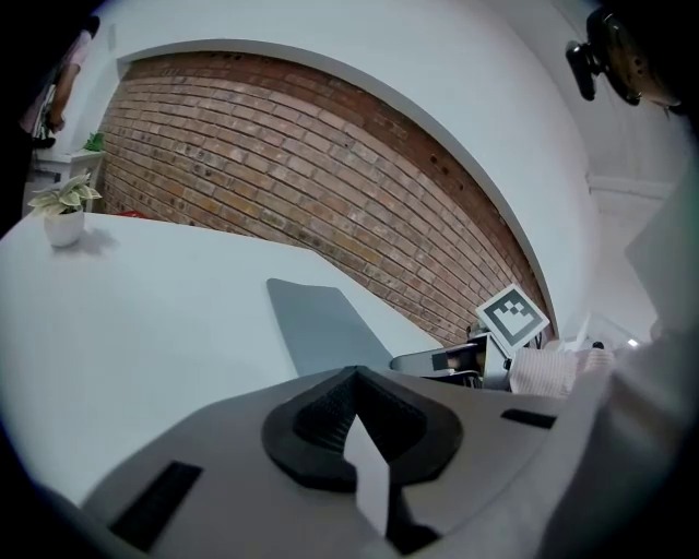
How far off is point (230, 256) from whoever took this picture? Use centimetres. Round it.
28cm.

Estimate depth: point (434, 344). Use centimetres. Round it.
44cm.

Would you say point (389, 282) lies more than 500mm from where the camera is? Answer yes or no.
Yes.

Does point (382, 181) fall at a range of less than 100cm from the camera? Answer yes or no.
Yes.

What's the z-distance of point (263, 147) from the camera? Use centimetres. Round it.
50cm.

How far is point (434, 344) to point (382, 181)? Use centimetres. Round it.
63cm.

